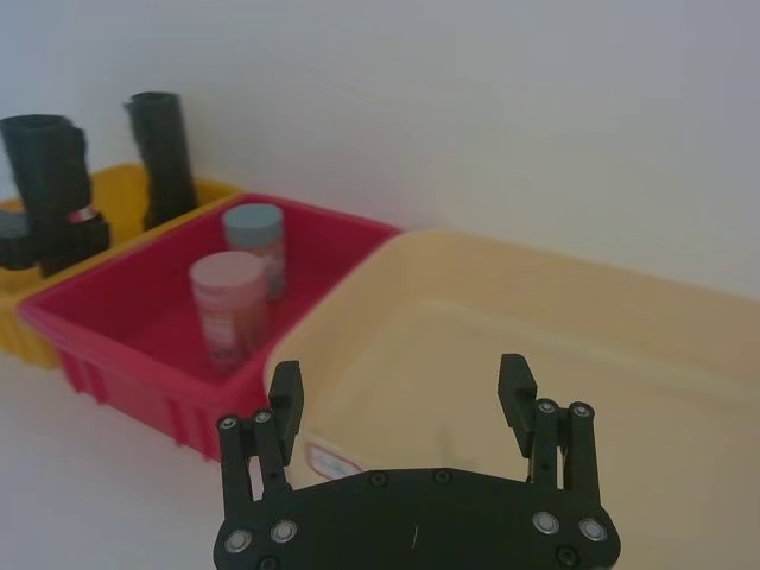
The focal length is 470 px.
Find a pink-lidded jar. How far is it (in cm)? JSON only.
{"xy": [228, 279], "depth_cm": 31.2}
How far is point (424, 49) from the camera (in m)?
0.350
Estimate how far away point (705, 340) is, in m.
0.344
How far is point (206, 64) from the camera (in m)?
0.441
